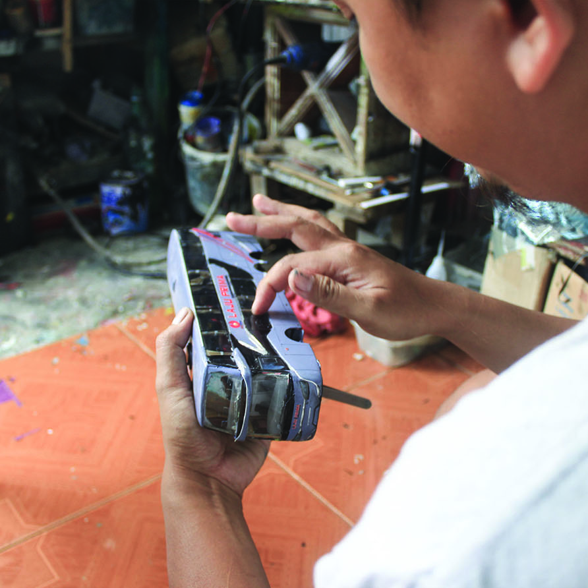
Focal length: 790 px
The distance between the lens and the plastic bucket at (209, 171) is 5.5 feet.
The blue container at (123, 204) sits 5.9 feet from the camera.
The camera is separated from the cardboard box at (517, 272) by 4.0 feet.
